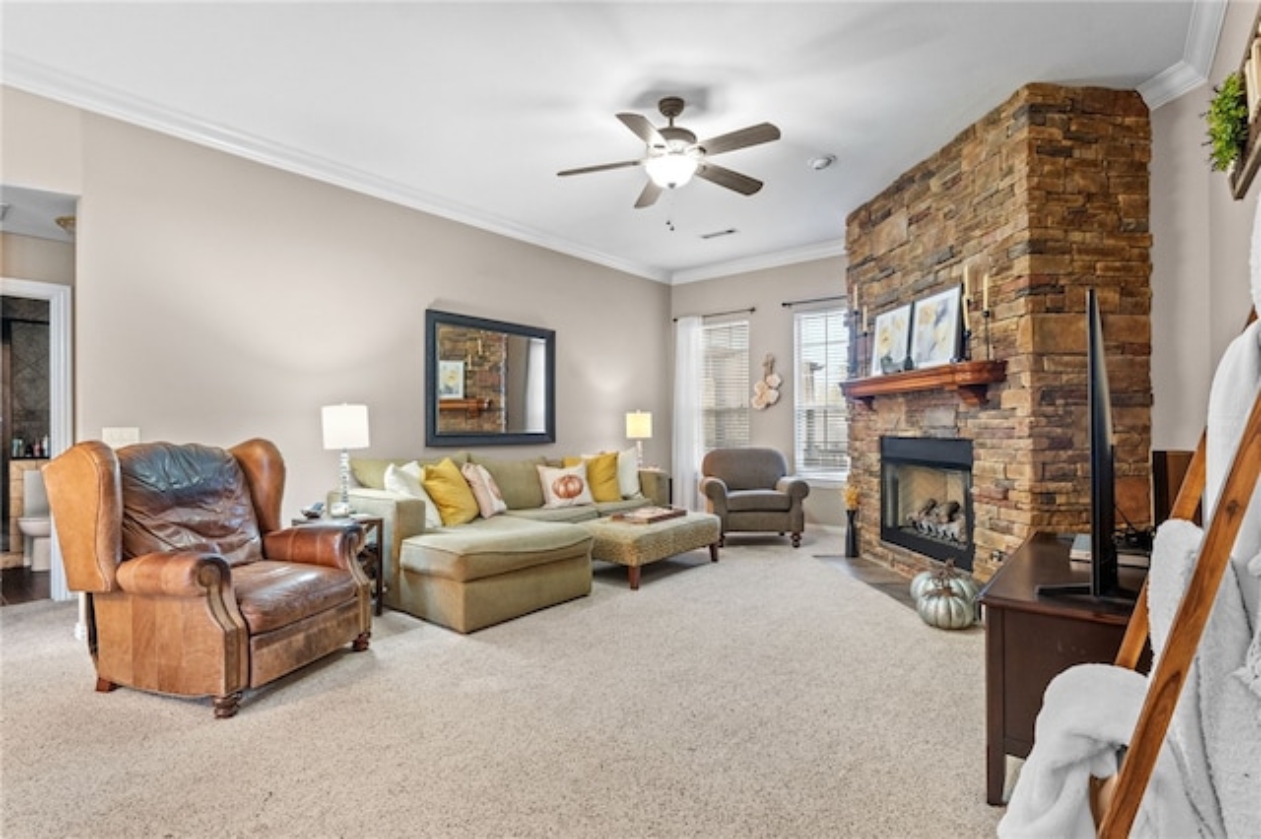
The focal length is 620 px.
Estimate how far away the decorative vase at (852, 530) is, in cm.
502.3
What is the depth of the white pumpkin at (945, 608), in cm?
324.2
